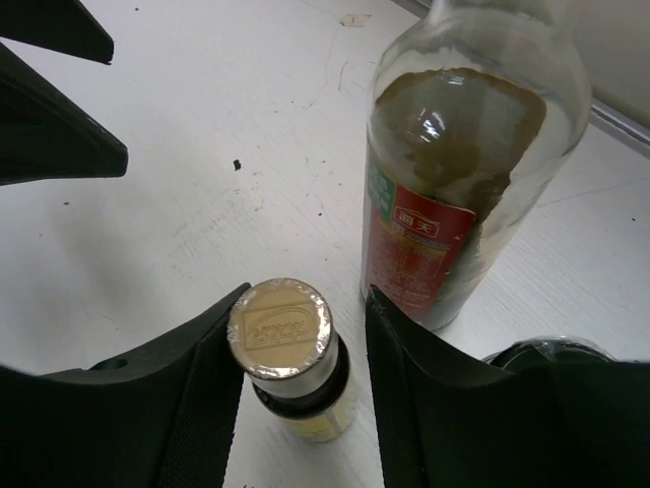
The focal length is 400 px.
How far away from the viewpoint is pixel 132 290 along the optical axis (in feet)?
0.918

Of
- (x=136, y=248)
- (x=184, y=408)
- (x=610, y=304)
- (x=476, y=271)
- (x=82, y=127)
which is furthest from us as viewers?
(x=136, y=248)

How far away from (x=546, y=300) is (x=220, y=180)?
0.253m

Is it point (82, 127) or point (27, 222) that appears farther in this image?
point (27, 222)

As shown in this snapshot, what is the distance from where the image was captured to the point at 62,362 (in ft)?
0.849

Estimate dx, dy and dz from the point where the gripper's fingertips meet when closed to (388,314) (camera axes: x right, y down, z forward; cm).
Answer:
(2.4, 0.2, -3.6)

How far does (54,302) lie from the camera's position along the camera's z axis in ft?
0.917

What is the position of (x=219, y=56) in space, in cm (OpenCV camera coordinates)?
(-10.6, -19.4, 39.6)

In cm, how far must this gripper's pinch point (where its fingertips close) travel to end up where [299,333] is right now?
4.8

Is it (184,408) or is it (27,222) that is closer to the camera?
(184,408)

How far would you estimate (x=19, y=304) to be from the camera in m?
0.281

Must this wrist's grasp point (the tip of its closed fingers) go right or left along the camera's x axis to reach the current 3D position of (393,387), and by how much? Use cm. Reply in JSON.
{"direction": "right", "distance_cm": 2.1}

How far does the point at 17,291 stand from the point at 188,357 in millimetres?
282

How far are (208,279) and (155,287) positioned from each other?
3.8 centimetres

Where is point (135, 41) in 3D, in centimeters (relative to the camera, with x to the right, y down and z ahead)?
(-20.2, -22.2, 41.9)

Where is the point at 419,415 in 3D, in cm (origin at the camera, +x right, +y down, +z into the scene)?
(1.5, 2.7, 6.4)

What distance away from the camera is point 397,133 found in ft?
0.381

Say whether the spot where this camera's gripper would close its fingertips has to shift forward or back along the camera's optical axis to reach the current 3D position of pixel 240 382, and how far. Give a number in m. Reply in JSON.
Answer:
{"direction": "back", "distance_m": 0.023}

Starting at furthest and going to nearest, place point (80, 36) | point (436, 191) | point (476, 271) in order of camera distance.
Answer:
point (80, 36), point (476, 271), point (436, 191)

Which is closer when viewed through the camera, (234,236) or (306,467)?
(306,467)

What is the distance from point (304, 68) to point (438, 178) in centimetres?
31.0

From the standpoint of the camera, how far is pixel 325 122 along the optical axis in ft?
1.126

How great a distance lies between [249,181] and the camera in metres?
0.319

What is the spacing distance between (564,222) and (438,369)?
0.260 m

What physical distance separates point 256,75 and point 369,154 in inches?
11.32

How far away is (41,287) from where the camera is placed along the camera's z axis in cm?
28.6

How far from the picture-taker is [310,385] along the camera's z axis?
0.365 feet
